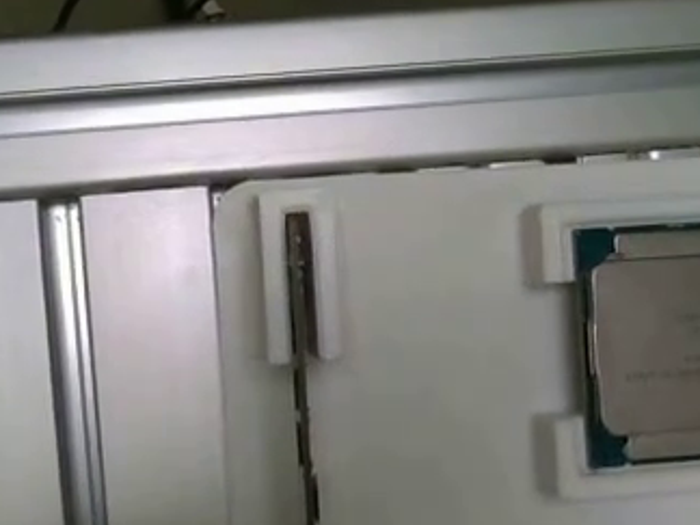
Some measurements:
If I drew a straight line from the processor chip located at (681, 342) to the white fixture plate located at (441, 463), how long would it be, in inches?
2.3 in
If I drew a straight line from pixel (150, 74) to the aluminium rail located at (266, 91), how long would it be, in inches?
1.1 in
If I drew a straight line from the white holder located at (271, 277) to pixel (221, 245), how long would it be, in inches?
1.2 in
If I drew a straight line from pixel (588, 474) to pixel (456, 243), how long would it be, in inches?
2.3 in
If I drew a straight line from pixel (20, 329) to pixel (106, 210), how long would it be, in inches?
1.3 in
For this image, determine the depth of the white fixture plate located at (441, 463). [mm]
195 mm
